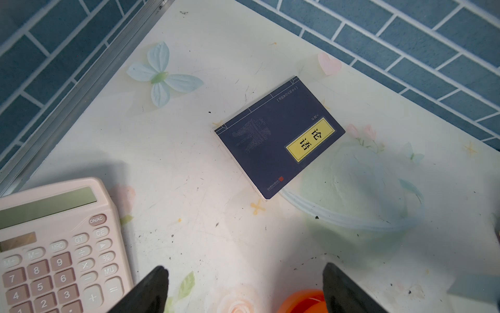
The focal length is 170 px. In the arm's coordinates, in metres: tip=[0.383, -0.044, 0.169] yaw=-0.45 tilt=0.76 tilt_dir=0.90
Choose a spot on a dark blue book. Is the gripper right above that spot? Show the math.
Dark blue book: pixel (278, 135)
Going straight down, the gripper lands at: (223, 235)
Error right in the image ≈ 0.085 m
Error up in the image ≈ 0.142 m
Image right, in the arm's axes = (cos(yaw), sin(yaw)) = (cos(-0.45), sin(-0.45)) = (0.900, -0.435)
Image up, in the arm's axes = (-sin(yaw), cos(yaw)) = (0.435, 0.900)
Move = error right × image right + error up × image up = 0.085 × (0.900, -0.435) + 0.142 × (0.435, 0.900) = (0.138, 0.091) m
Goal = tip + move = (0.383, -0.044) + (0.138, 0.091) = (0.521, 0.047) m
Length of the move = √(0.138² + 0.091²) = 0.165 m
Lined up (within 0.02 m)? 0.165 ≥ 0.02, so no
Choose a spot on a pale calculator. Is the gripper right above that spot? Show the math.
Pale calculator: pixel (65, 271)
Going straight down, the gripper lands at: (223, 235)
Error right in the image ≈ -0.172 m
Error up in the image ≈ -0.029 m
Image right, in the arm's axes = (cos(yaw), sin(yaw)) = (cos(-0.45), sin(-0.45)) = (0.900, -0.435)
Image up, in the arm's axes = (-sin(yaw), cos(yaw)) = (0.435, 0.900)
Move = error right × image right + error up × image up = -0.172 × (0.900, -0.435) + (-0.029) × (0.435, 0.900) = (-0.167, 0.049) m
Goal = tip + move = (0.383, -0.044) + (-0.167, 0.049) = (0.216, 0.005) m
Length of the move = √((-0.167)² + 0.049²) = 0.174 m
Lined up (within 0.02 m)? 0.174 ≥ 0.02, so no
